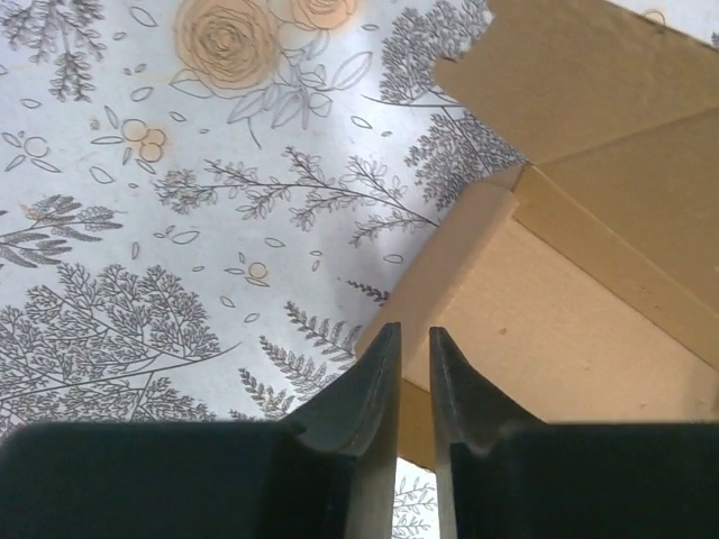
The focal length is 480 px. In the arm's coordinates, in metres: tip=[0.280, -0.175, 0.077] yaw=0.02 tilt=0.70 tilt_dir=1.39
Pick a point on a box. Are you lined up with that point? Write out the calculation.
Box: at (652, 275)
Spot straight below the gripper: (400, 299)
Gap right in the picture ≈ 0.097 m
Gap up in the picture ≈ 0.010 m
Picture right, in the arm's axes = (cos(yaw), sin(yaw)) = (cos(0.02), sin(0.02)) = (1.000, 0.020)
Picture up, in the arm's axes = (-sin(yaw), cos(yaw)) = (-0.020, 1.000)
Move = gap right × picture right + gap up × picture up = 0.097 × (1.000, 0.020) + 0.010 × (-0.020, 1.000) = (0.097, 0.012) m
Goal = tip + move = (0.280, -0.175) + (0.097, 0.012) = (0.377, -0.163) m
Distance to move = √(0.097² + 0.012²) = 0.098 m
Lined up (within 0.02 m)? 0.098 ≥ 0.02, so no
